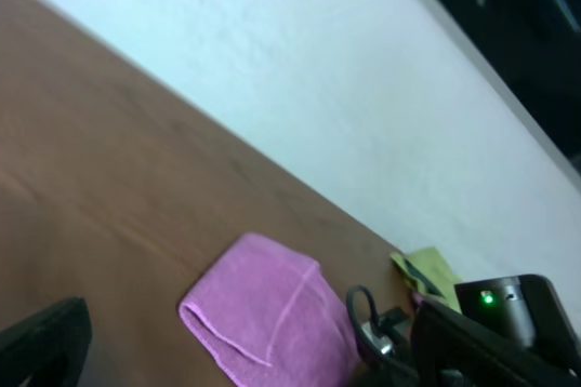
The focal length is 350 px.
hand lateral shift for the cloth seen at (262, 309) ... right 0.6in
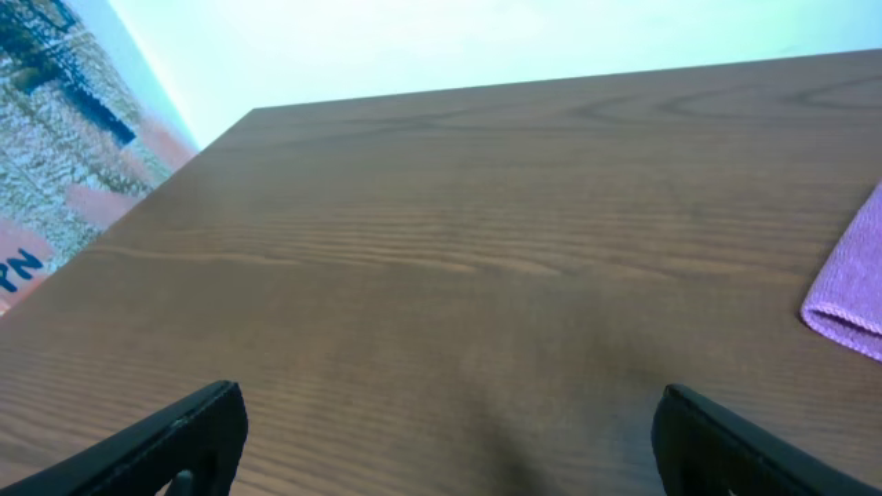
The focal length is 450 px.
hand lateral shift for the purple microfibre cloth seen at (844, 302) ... right 8.9in
